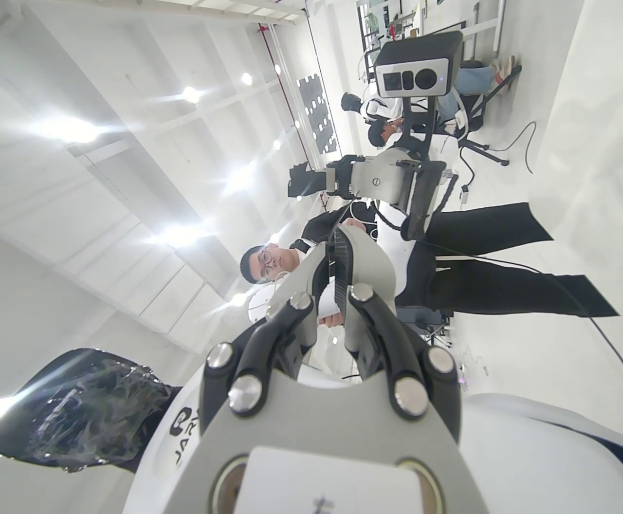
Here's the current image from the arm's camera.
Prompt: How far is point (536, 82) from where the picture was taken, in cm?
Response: roughly 153.4 centimeters

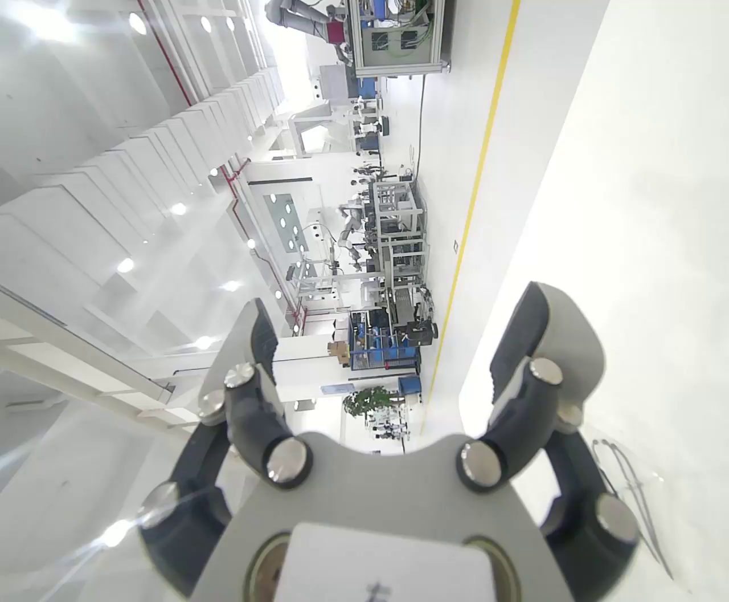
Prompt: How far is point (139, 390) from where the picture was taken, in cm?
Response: roughly 404.6 centimeters

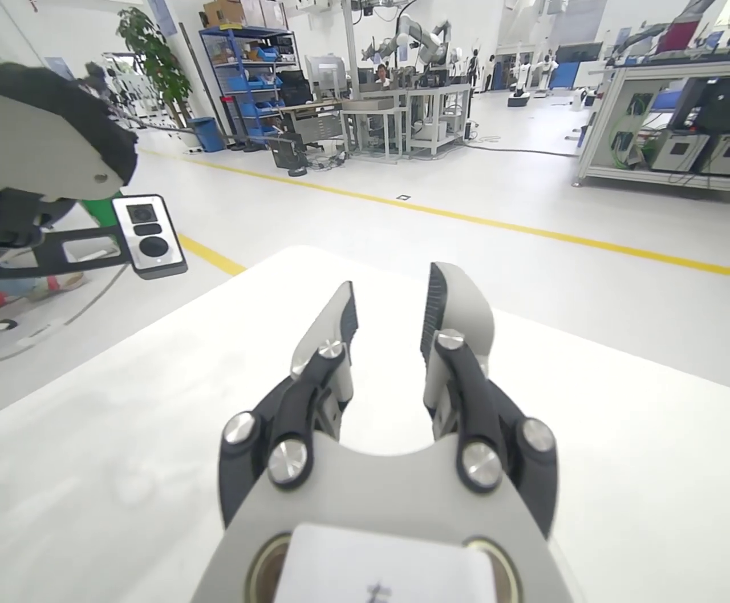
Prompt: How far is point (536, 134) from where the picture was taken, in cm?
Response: roughly 423.3 centimeters

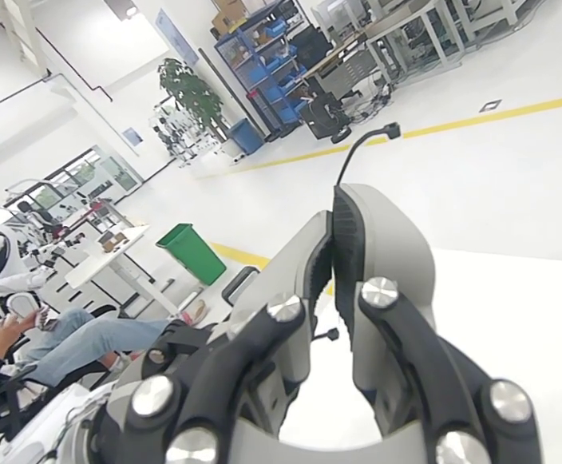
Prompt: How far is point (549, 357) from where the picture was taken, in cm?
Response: roughly 33.4 centimeters

